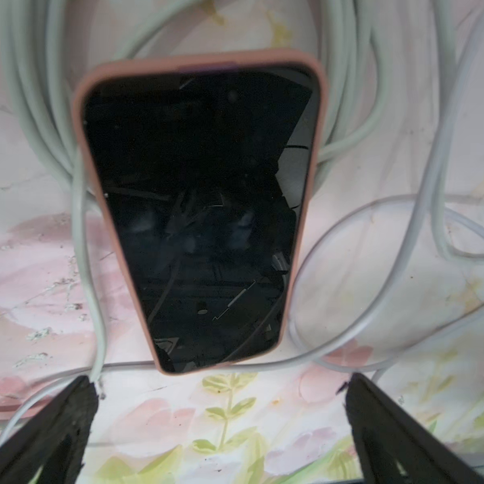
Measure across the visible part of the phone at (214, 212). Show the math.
Real span ≈ 7.3 cm
Opposite edges: (104, 221), (308, 205)
Span in pixels = √((308 − 104)² + (221 − 205)²) = 205 px
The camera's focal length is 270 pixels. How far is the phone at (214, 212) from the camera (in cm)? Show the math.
Depth = focal length × real span / span in pixels = 270 × 7.3 / 205 = 9.6 cm
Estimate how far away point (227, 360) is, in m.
0.16
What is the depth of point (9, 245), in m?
0.12
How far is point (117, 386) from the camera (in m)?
0.17
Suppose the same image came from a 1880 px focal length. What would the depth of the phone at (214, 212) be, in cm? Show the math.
Depth = focal length × real span / span in pixels = 1880 × 7.3 / 205 = 66.9 cm
